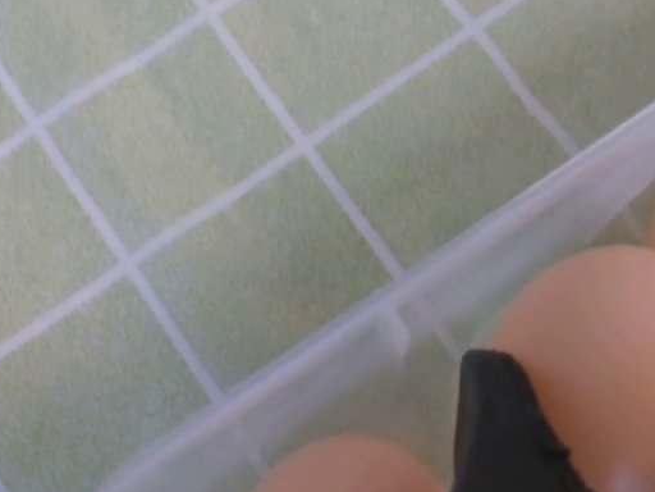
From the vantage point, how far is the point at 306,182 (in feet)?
0.57

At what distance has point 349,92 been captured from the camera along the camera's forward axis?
7.01 inches

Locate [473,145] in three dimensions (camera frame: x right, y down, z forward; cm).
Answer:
(3.3, -2.2, 17.2)

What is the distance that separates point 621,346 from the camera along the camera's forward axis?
0.349 ft

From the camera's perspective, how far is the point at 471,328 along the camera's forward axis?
0.16 metres

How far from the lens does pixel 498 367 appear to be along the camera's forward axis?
0.11m

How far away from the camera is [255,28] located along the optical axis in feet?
0.60

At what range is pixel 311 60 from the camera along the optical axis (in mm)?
181

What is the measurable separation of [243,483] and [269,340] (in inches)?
1.17

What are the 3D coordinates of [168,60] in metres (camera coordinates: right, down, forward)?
(-0.037, -0.043, 0.185)

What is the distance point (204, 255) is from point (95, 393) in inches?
1.47

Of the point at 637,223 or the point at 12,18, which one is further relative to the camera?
the point at 12,18

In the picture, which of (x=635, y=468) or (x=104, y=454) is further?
(x=104, y=454)

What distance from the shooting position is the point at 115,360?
17.0 cm

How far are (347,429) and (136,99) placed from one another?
0.09 metres

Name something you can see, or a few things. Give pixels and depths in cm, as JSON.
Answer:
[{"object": "egg", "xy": [637, 361], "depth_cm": 10.5}, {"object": "box wall", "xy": [362, 331], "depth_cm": 16.4}]

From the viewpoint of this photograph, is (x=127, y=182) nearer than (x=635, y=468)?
No

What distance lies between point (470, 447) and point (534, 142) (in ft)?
0.34
